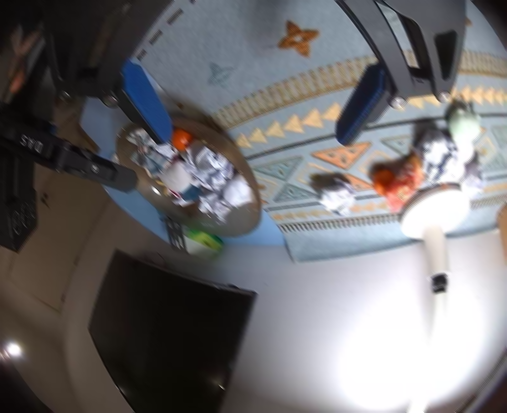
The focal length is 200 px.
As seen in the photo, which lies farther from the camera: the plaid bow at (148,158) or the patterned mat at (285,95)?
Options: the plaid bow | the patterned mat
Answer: the plaid bow
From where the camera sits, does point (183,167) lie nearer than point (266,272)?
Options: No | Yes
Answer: Yes
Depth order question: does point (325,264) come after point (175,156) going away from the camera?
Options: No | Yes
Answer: Yes
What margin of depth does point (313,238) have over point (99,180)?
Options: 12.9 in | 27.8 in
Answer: 12.9 in
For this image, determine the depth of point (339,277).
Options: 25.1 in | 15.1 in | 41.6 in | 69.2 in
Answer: 15.1 in
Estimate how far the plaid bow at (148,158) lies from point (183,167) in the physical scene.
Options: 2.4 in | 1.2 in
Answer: 2.4 in
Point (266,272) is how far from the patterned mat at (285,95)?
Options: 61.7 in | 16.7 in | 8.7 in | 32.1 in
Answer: 16.7 in
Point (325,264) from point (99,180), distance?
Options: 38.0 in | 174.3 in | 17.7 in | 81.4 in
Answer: 17.7 in
